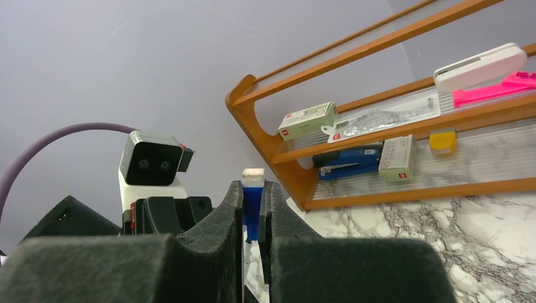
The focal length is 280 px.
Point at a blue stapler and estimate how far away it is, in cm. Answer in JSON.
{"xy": [354, 161], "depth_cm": 58.9}
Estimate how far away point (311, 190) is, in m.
0.631
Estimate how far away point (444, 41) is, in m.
0.609
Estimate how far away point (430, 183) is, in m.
0.480
